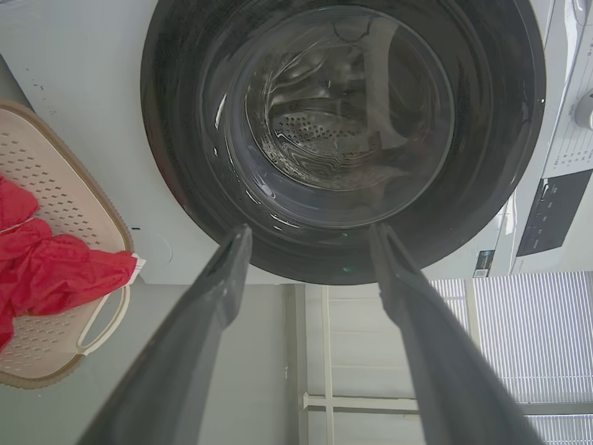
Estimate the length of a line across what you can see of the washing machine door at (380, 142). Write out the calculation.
Real span ≈ 49.9 cm
Endpoints: (149, 142), (535, 142)
Span in pixels = 535 - 149 = 386 px
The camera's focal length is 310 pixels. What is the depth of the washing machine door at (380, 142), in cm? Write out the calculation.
Distance from the camera = focal length × real span / span in pixels = 310 × 49.9 / 386 = 40.1 cm
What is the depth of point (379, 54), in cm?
38.8
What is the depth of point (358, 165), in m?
0.494
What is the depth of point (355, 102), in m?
0.441
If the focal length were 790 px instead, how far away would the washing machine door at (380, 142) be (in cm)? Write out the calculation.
Distance from the camera = focal length × real span / span in pixels = 790 × 49.9 / 386 = 102.1 cm
